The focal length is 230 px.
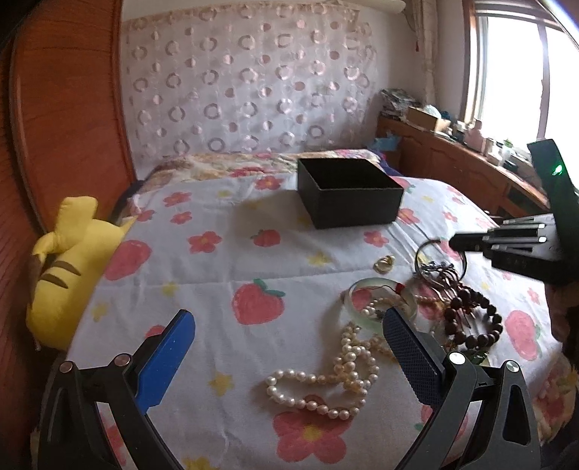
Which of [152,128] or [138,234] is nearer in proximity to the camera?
[138,234]

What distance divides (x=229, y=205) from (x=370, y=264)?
0.23 metres

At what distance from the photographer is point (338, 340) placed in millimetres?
177

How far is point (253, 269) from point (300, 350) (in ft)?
0.34

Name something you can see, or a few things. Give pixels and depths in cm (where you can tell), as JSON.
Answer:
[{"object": "wooden cabinet", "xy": [459, 165], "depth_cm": 121.8}, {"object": "yellow plush toy", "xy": [66, 260]}, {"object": "pearl necklace", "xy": [327, 384]}, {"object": "open black box", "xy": [349, 211], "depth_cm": 29.6}, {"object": "small gold ring", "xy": [384, 263]}, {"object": "brown wooden bead bracelet", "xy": [474, 339]}]

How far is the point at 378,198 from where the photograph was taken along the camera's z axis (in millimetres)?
291

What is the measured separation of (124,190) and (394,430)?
1326 mm

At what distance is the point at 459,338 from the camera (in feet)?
0.52

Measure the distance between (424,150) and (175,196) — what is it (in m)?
1.82

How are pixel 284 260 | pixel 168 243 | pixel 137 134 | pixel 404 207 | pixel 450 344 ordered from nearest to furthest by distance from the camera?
1. pixel 450 344
2. pixel 284 260
3. pixel 168 243
4. pixel 404 207
5. pixel 137 134

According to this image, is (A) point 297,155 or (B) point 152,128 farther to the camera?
(B) point 152,128

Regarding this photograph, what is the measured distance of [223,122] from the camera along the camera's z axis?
1.84 metres

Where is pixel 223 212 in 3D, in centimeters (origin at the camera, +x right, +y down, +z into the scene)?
(-9.9, -3.4, 33.8)

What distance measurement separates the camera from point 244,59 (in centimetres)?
153.4

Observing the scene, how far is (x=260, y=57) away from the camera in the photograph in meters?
1.55

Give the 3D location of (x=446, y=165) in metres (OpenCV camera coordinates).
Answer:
(1.123, -0.510, 1.342)

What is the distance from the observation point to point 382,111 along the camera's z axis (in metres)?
2.01

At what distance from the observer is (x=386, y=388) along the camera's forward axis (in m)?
0.14
